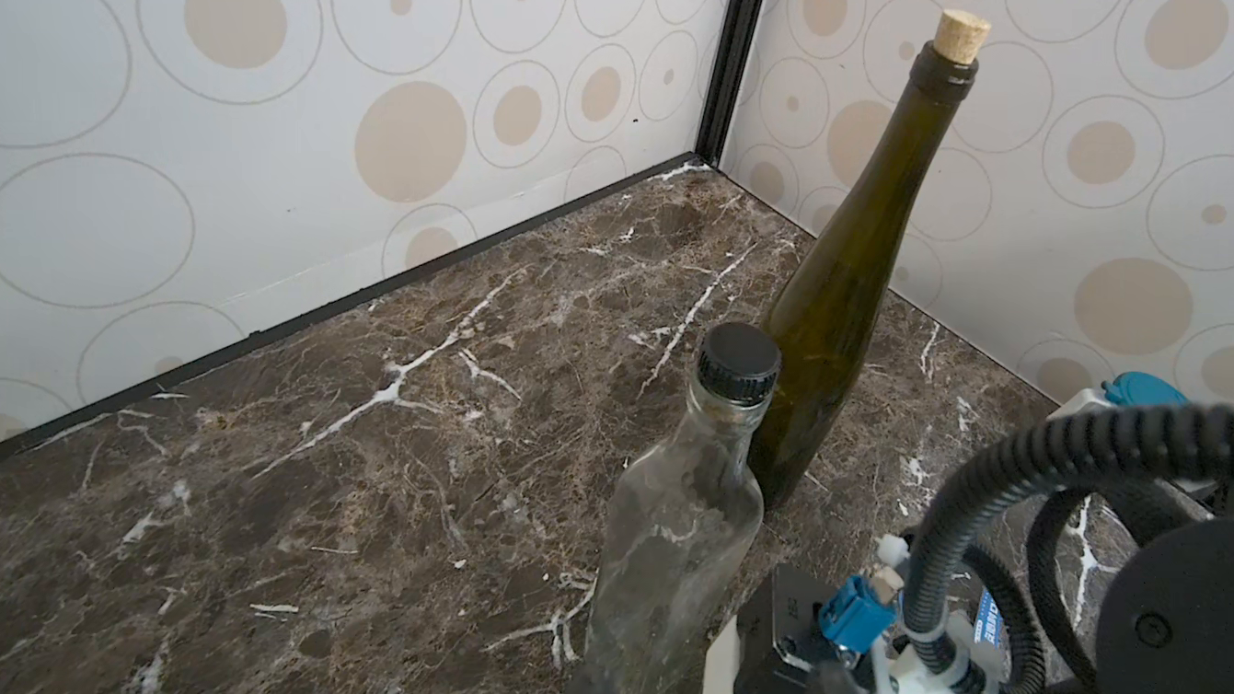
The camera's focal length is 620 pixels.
> Compared to 0.043 m, is the black cap wider? Reply YES or NO.
NO
> Could you estimate how far the black cap is from the camera? Reply in plain English.
The camera is 0.210 m from the black cap.
